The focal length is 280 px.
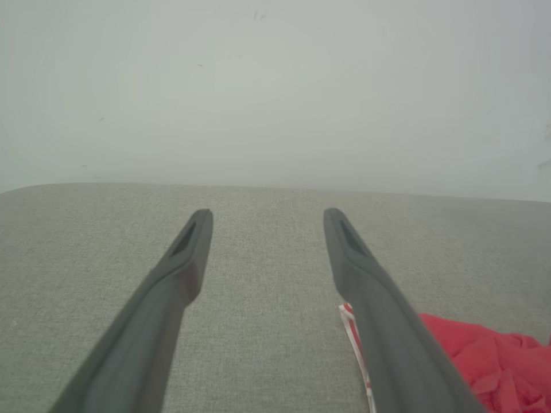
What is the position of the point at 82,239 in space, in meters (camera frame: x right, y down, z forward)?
(-0.224, 0.038, 0.325)

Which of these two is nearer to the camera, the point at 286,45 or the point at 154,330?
the point at 154,330

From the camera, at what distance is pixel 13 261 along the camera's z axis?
11.42 inches

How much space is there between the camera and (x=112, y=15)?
484mm

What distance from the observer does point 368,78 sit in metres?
0.56

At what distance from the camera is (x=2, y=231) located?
332mm

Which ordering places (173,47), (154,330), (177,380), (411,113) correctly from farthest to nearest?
(411,113) → (173,47) → (177,380) → (154,330)

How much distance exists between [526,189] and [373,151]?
0.46m

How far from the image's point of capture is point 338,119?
1.978 feet

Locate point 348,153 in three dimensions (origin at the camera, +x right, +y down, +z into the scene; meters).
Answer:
(0.169, -0.124, 0.647)

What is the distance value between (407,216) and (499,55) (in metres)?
0.44

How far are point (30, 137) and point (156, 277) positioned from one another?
0.76 meters

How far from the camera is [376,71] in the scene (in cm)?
55.4

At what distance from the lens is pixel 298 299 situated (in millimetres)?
276

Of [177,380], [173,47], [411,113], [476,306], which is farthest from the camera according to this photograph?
[411,113]

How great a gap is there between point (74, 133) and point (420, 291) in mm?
712

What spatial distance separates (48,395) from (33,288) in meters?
0.12

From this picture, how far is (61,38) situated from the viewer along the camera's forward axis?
0.50 m

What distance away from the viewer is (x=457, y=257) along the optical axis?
0.34 metres

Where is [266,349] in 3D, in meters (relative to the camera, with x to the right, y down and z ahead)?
(-0.007, 0.117, 0.233)

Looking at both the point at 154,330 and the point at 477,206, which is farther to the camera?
the point at 477,206

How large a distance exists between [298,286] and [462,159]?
610 millimetres
